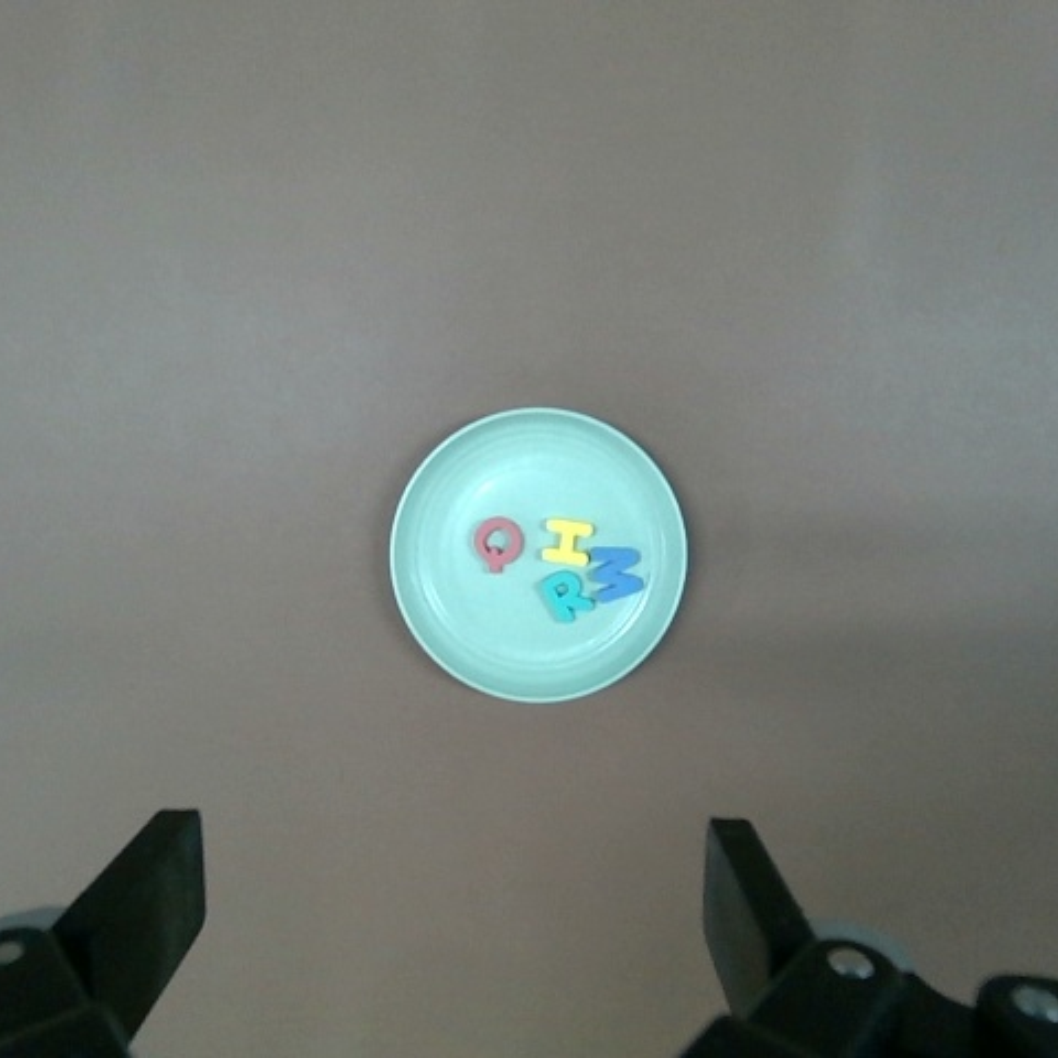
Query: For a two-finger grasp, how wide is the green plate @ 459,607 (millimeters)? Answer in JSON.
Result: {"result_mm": 201}
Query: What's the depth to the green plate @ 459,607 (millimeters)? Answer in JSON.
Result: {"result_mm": 600}
